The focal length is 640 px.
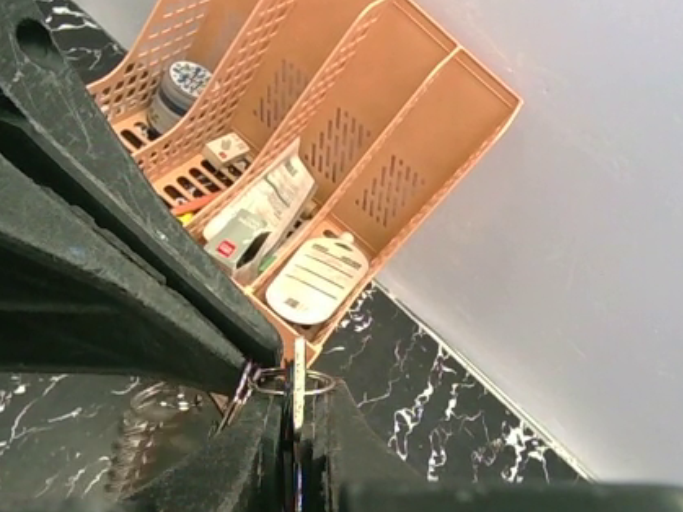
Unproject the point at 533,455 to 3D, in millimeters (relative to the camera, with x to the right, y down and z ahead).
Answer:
(231, 240, 753)

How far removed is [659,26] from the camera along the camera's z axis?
1.905ft

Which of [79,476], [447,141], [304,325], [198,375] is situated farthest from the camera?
[447,141]

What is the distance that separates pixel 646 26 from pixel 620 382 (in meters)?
0.38

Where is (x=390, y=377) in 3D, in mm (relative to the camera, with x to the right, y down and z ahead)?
(55, 136, 708)

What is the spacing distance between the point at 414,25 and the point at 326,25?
9.4 cm

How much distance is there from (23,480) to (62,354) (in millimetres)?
379

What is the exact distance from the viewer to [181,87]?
704 millimetres

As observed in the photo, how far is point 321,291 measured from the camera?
2.204ft

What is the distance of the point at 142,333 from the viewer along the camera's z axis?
0.14 meters

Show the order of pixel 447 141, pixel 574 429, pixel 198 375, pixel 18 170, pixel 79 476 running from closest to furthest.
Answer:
pixel 18 170 → pixel 198 375 → pixel 79 476 → pixel 447 141 → pixel 574 429

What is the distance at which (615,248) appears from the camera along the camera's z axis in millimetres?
676

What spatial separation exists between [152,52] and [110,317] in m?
0.59

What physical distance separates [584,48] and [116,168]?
58.4 centimetres

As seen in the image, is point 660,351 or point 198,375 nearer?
point 198,375

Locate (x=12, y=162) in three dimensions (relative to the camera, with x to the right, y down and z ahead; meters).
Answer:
(-0.063, -0.018, 0.122)

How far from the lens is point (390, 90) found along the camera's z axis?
0.69 metres

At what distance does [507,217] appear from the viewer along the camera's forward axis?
0.72 metres

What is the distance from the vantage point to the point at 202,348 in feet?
0.44

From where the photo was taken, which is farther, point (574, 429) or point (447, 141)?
point (574, 429)

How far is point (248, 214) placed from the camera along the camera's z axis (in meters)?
0.56

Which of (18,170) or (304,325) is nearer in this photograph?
(18,170)
